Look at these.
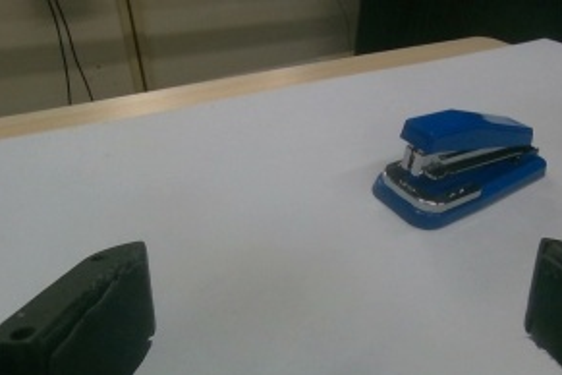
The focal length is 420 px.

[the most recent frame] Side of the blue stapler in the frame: right.
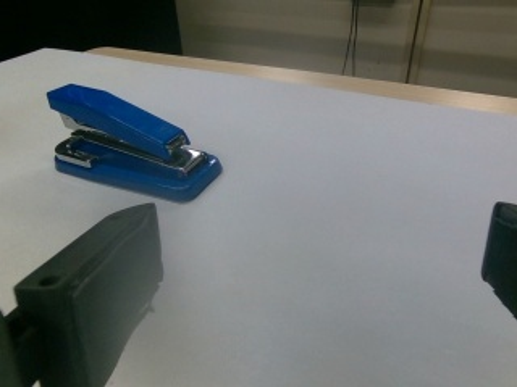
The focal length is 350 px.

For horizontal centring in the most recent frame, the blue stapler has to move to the right.
